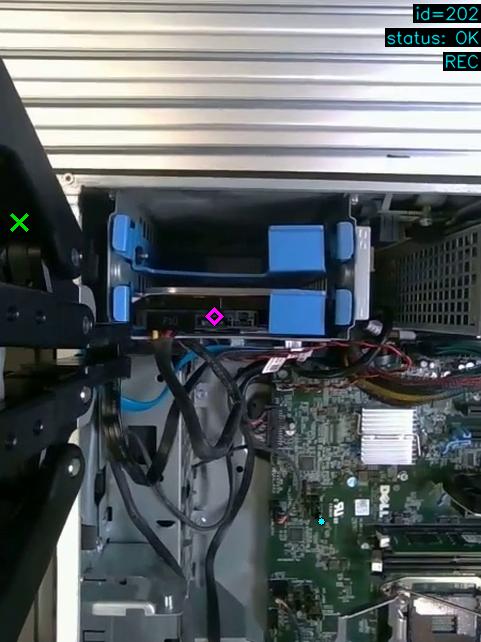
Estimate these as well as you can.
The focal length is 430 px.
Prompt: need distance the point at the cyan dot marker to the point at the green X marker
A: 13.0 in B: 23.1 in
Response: A

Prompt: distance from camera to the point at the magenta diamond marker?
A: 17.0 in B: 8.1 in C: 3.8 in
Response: B

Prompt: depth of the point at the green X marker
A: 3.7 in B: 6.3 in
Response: A

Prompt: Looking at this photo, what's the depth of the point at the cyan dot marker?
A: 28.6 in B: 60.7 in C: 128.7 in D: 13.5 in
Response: D

